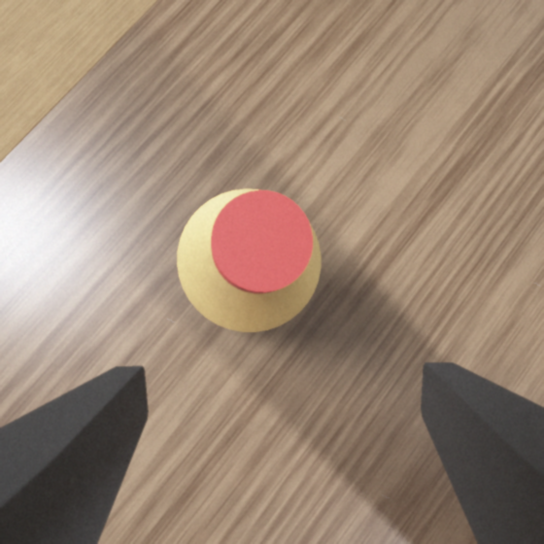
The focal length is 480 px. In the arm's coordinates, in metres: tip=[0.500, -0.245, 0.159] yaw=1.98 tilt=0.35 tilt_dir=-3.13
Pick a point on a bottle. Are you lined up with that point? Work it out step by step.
Bottle: pixel (250, 258)
Going straight down, the gripper lands at: (240, 343)
Gap right in the picture ≈ -0.005 m (measured parallel to the ground, though from here the point appears right of the landing spot)
Gap up in the picture ≈ 0.034 m
Picture right, in the arm's axes = (cos(yaw), sin(yaw)) = (cos(1.98), sin(1.98)) = (-0.398, 0.917)
Picture up, in the arm's axes = (-sin(yaw), cos(yaw)) = (-0.917, -0.398)
Move = gap right × picture right + gap up × picture up = -0.005 × (-0.398, 0.917) + 0.034 × (-0.917, -0.398) = (-0.029, -0.018) m
New position = tip + move = (0.500, -0.245) + (-0.029, -0.018) = (0.471, -0.263) m
Length of the move = √((-0.029)² + (-0.018)²) = 0.034 m
Lined up (within 0.02 m)? 0.034 ≥ 0.02, so no
